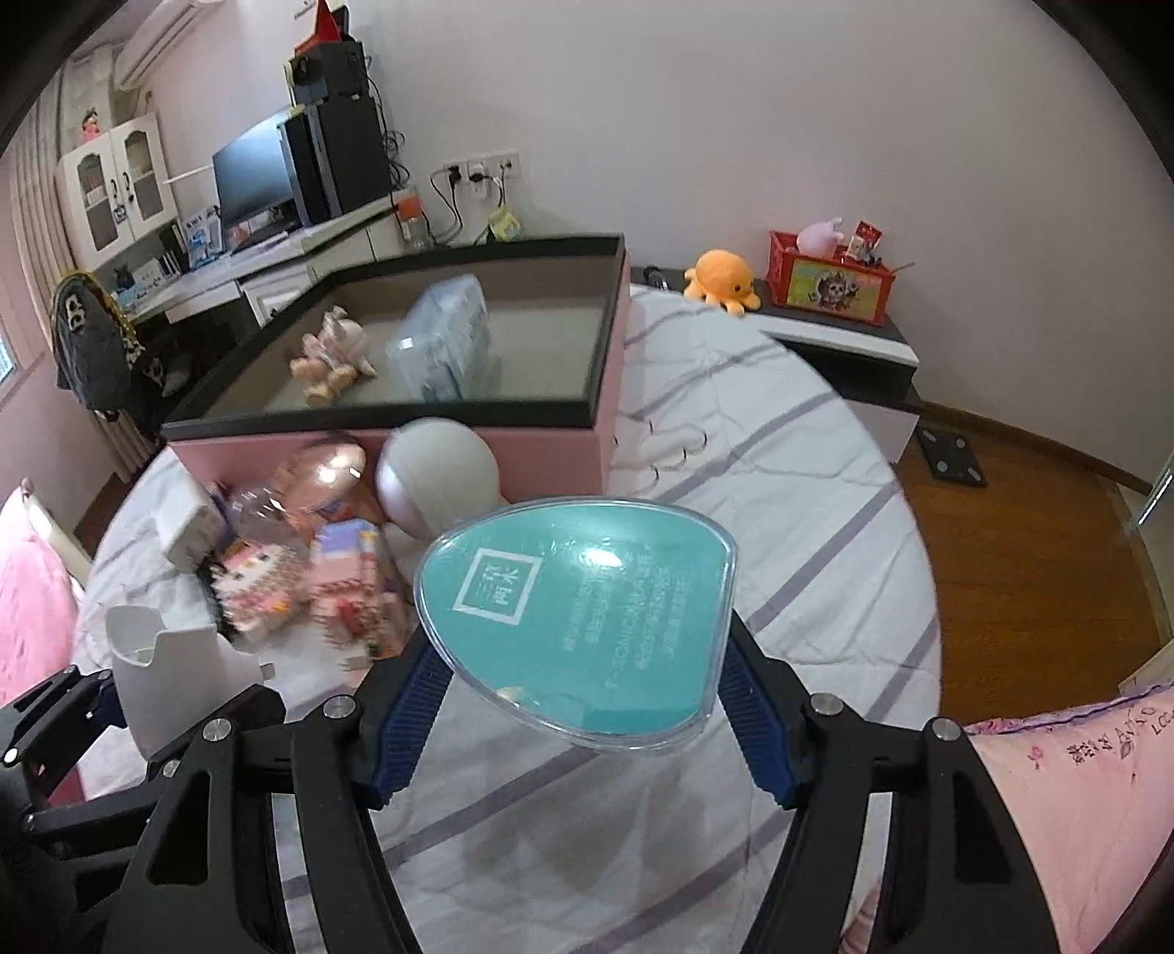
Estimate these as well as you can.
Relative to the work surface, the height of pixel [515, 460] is 28 millimetres.
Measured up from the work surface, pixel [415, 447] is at 58 millimetres.
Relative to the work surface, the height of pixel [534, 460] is 28 millimetres.
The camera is 147 millimetres above the work surface.
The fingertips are 27 millimetres off the work surface.
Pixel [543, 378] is 0 millimetres above the work surface.
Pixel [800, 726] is 67 millimetres above the work surface.
